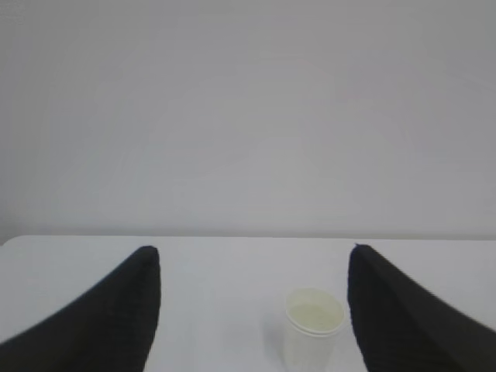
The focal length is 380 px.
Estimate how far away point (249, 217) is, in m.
0.715
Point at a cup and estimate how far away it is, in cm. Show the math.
Pixel: (314, 327)
Opposite edges: (285, 329), (339, 332)
Size in the image = sqrt((339 - 285)**2 + (332 - 329)**2) = 54 px
True size ~ 5.7 cm
Depth = focal length * true size / size in the image = 380 * 5.7 / 54 = 40.1 cm
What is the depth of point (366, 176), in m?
0.686
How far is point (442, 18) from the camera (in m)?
0.556
